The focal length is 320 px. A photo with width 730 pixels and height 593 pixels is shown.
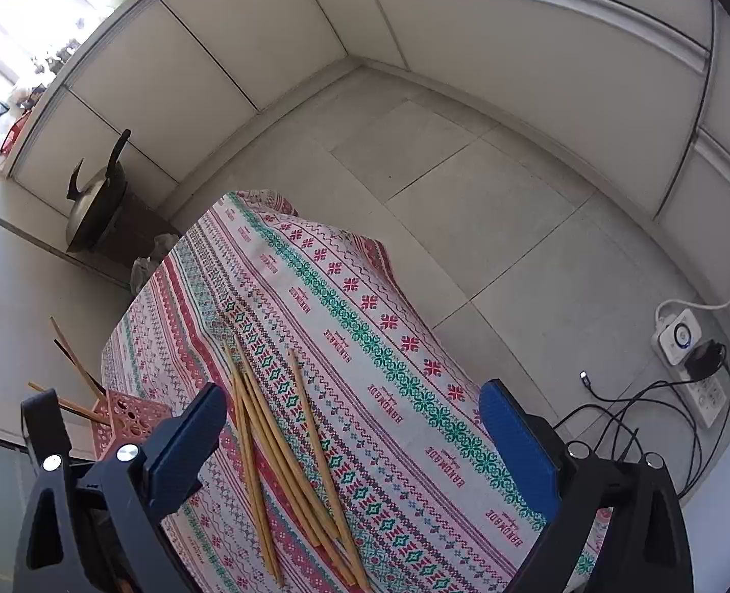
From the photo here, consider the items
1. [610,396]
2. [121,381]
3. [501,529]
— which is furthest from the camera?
[121,381]

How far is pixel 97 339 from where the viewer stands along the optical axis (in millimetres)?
708

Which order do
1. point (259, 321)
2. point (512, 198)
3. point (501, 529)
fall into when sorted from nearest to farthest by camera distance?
point (501, 529) → point (259, 321) → point (512, 198)

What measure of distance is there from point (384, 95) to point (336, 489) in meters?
1.051

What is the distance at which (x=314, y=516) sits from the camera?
22.5cm

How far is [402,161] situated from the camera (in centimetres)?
72.1

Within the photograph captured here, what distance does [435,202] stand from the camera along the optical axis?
0.637 metres

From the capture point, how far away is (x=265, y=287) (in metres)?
0.351

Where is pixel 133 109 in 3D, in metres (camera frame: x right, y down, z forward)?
(-0.764, -0.630, 0.692)

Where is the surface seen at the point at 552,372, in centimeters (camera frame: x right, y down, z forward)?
(30.0, 12.1, 42.8)

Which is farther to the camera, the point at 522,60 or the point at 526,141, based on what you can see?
the point at 526,141

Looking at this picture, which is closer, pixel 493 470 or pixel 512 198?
pixel 493 470

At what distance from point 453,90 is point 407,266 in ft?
1.706

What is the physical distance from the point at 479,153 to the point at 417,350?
22.89 inches

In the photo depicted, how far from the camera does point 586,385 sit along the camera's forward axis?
1.285ft

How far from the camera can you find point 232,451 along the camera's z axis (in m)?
0.286

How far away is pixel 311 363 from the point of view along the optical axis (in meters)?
0.292

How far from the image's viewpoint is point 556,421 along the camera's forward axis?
1.297ft

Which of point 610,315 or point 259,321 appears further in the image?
point 610,315

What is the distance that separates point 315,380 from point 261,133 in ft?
3.652

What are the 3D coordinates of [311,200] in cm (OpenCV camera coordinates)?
(-13.9, -25.3, 79.2)

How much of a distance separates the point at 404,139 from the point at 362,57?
50.1 cm

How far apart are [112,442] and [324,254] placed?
1.066 ft
